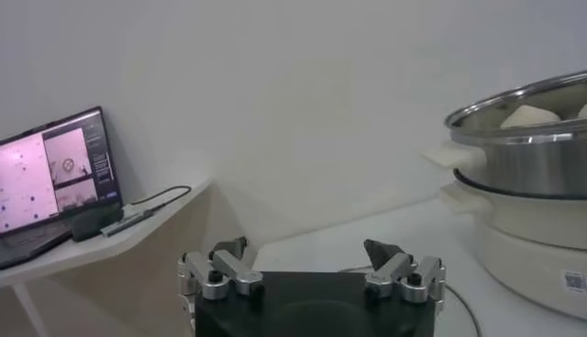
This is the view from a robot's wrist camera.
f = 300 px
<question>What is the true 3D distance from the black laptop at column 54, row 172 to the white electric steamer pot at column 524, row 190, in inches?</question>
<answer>36.4 inches</answer>
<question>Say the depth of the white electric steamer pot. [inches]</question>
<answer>11.8 inches</answer>
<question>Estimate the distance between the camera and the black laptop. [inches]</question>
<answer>28.7 inches</answer>
